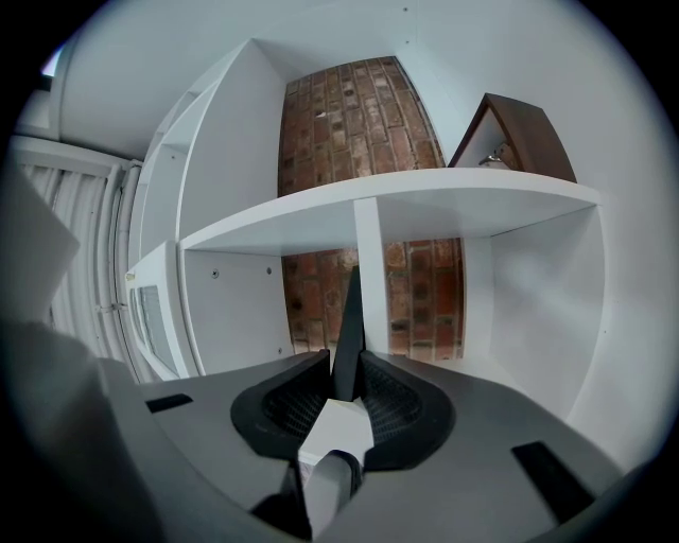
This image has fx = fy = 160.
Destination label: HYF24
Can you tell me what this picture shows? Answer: It is a wide-angle view from a gripper facing white shelves with a brick-patterned backing, with a brown open-fronted box on the upper right.
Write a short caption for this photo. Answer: A gripper with black fingers reaches toward white shelving in front of a brick-patterned surface.
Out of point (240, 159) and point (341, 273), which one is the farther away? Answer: point (341, 273)
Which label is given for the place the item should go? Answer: HYF24
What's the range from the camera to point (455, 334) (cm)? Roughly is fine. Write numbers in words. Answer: thirty-four centimetres
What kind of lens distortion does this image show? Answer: Strong fisheye curving with dark corners
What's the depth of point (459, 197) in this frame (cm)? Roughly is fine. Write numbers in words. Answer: nine centimetres
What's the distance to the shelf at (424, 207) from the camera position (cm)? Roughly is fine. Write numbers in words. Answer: twelve centimetres
